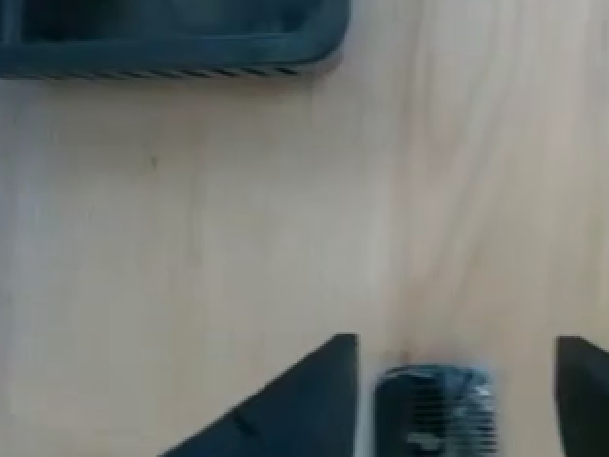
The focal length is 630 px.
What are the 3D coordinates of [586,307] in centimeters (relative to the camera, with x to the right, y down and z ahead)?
(6.3, 1.8, 13.3)

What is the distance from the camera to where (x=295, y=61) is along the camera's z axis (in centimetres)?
9.9

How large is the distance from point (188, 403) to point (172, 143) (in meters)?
0.063

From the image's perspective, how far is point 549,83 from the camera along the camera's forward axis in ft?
0.451

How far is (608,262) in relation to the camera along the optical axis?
13.2 cm

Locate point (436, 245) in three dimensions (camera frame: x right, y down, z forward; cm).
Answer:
(3.0, 0.4, 14.2)

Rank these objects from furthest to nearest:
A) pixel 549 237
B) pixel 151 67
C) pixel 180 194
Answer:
pixel 180 194 > pixel 549 237 > pixel 151 67

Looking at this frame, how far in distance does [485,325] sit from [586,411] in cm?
5.4

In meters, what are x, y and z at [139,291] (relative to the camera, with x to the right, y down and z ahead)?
(-0.039, 0.016, 0.160)

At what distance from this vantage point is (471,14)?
0.469 feet

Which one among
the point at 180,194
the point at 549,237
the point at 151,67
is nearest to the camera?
the point at 151,67

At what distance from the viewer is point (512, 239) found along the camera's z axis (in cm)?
13.8

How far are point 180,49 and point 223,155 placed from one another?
5.4 cm

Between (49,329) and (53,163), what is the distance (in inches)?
1.62

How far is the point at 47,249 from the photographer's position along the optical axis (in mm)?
167

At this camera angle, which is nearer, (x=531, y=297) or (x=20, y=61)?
(x=20, y=61)

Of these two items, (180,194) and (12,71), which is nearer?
(12,71)

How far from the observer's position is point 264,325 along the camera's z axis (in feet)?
0.497

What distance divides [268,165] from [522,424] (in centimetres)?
8.4

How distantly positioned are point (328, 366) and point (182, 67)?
53mm

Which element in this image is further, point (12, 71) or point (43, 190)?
point (43, 190)

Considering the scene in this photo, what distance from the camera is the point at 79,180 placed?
16.6 centimetres

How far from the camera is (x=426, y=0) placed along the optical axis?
14.6 cm
